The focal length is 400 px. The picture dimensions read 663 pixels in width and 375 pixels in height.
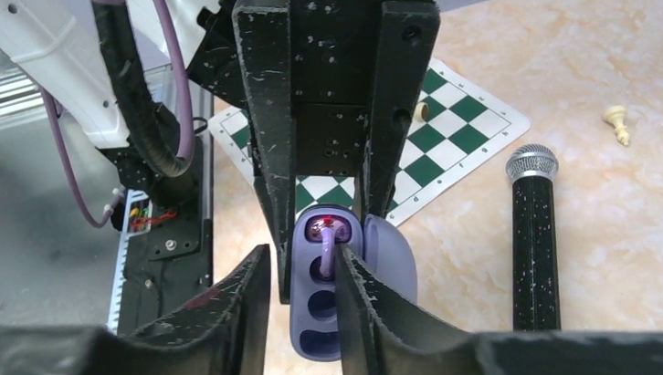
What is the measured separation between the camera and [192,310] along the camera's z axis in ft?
0.27

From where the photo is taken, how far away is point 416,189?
0.49 m

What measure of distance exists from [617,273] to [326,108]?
373 mm

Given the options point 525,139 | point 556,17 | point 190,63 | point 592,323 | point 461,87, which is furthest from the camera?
point 556,17

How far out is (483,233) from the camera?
0.44 meters

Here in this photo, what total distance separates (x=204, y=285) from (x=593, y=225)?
0.44 m

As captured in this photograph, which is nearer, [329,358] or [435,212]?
[329,358]

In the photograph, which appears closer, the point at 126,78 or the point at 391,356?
the point at 391,356

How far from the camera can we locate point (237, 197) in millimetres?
530

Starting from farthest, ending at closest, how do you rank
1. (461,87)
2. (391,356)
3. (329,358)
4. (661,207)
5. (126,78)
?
(461,87), (661,207), (329,358), (126,78), (391,356)

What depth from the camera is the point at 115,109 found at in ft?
1.26

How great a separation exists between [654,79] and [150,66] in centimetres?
77.8

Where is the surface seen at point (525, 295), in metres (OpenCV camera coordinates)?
(0.180, 0.100, 0.371)

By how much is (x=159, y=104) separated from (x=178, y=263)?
0.20 meters

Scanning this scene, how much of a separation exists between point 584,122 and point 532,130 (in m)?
0.06

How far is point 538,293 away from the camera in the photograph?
36.6cm

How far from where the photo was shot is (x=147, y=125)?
107mm

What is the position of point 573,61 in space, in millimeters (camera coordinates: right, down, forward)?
(332, -173, 558)

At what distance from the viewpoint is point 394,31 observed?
5.88 inches

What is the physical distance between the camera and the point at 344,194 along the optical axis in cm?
50.1

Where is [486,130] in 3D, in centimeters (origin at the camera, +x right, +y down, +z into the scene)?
(19.8, -7.2, 51.8)

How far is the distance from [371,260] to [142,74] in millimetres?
90

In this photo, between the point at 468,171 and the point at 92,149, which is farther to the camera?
the point at 92,149
